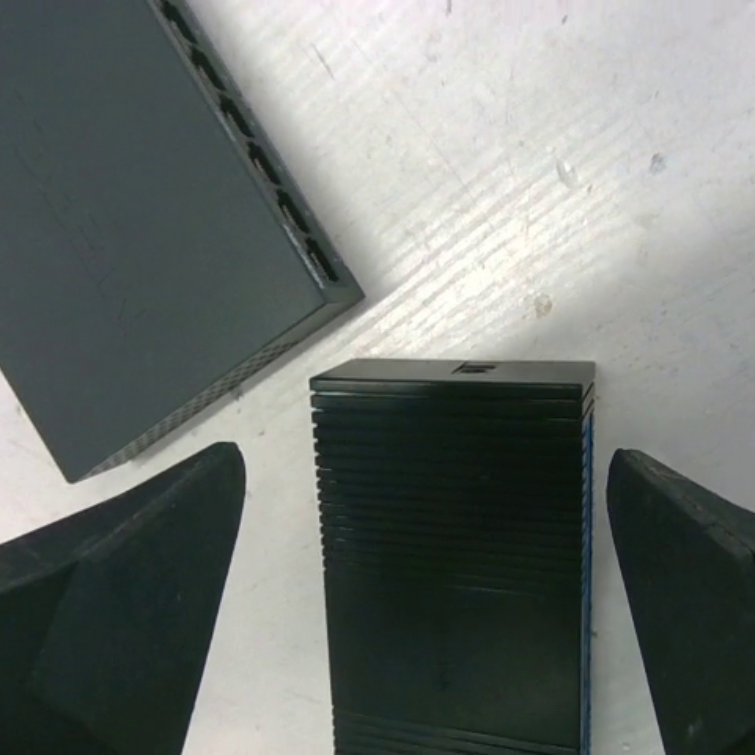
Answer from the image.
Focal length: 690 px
Looking at the ribbed black box @ (450, 439) and the device box @ (98, 192), the one closer to the robot's fingers is the ribbed black box.
